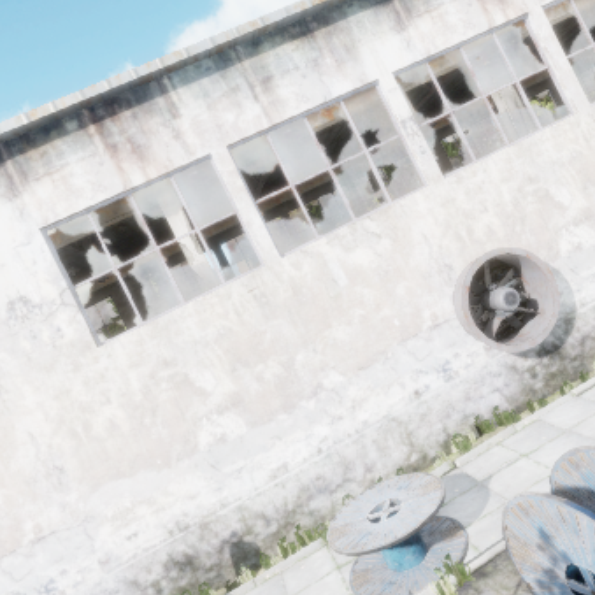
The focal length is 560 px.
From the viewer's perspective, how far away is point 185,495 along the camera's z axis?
11.5 meters

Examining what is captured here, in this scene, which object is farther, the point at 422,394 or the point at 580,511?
the point at 422,394

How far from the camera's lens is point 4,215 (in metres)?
11.0

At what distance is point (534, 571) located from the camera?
6143 mm

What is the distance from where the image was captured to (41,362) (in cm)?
1109

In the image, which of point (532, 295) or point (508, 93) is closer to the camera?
point (532, 295)

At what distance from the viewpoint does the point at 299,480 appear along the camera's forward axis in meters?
11.8

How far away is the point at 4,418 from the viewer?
432 inches

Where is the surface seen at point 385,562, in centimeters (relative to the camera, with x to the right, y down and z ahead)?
(144, 435, 957)

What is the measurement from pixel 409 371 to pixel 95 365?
256 inches

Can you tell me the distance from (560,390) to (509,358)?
118cm

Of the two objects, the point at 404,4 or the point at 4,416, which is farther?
the point at 404,4

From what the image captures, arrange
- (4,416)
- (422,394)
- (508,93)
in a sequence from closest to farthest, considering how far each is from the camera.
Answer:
1. (4,416)
2. (422,394)
3. (508,93)

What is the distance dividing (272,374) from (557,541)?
693cm

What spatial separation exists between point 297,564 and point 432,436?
149 inches

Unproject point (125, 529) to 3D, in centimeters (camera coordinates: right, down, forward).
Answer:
(-338, 450, 1128)

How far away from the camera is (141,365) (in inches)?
448

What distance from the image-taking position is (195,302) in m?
11.6

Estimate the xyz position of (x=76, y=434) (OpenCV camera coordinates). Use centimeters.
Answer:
(-434, 265, 1117)

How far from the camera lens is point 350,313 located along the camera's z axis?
12027 mm

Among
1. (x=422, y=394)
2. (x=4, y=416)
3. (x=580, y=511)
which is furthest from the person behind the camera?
(x=422, y=394)

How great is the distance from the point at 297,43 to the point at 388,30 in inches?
83.3

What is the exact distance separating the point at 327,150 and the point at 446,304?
62.3 feet
